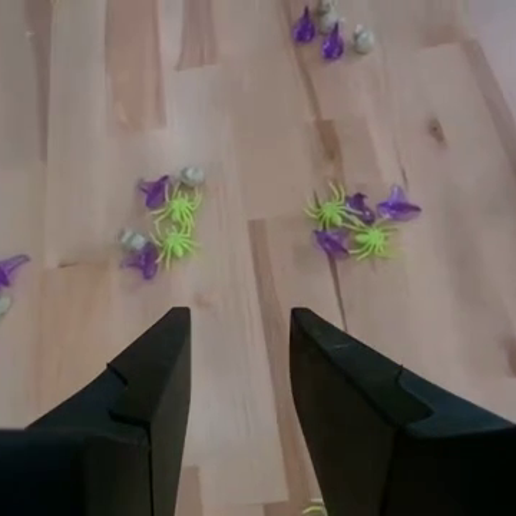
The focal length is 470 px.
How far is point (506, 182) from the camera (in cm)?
27.4
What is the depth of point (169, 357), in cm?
7.8
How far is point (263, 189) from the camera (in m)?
0.293
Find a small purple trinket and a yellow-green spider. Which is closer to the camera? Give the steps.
Small purple trinket: at (304, 29), depth ≈ 33.7 cm
Yellow-green spider: at (333, 215), depth ≈ 27.7 cm
Comparison: 27.7 < 33.7
Answer: yellow-green spider
